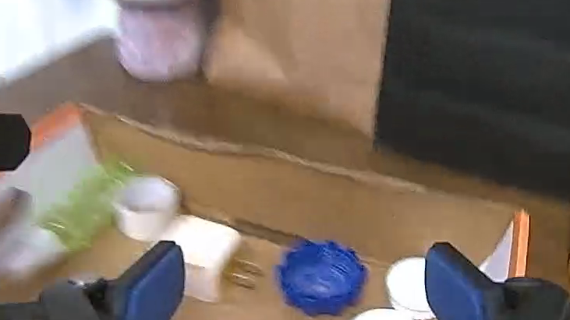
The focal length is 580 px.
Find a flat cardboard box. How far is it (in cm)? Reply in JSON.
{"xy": [306, 169], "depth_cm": 37.5}
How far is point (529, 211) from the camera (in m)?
0.443
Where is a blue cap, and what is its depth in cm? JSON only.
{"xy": [323, 273], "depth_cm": 35.1}
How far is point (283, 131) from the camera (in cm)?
54.3
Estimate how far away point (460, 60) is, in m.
0.452
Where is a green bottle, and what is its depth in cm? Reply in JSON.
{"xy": [86, 202], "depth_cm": 40.3}
